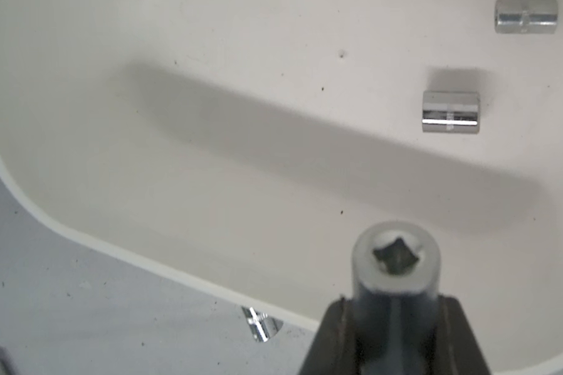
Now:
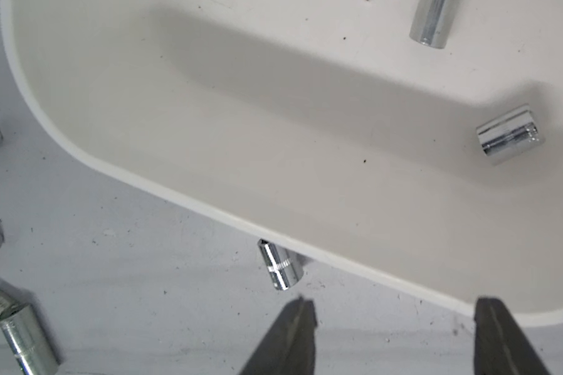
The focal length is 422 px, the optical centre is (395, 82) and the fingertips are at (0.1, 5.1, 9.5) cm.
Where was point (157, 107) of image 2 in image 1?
[130, 165]
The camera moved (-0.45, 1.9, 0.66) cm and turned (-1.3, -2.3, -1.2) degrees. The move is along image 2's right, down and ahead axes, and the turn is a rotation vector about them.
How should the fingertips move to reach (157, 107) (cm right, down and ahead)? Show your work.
Same point in image 1: (130, 165)
Lens distortion: small, but non-square pixels can throw off triangulation
Estimated depth ≈ 20.1 cm
Right of the camera = (x − centre x) × depth / focal length = (157 − 395) × 20.1 / 422 = -11.3 cm
Down from the camera = (y − centre y) × depth / focal length = (107 − 82) × 20.1 / 422 = 1.2 cm
From the fingertips = (right, down, depth) − fingertips = (-11.3, 1.2, 20.1) − (0.1, 5.1, 9.5) = (-11.4, -3.9, 10.6) cm
Is that point where the fingertips would close? no
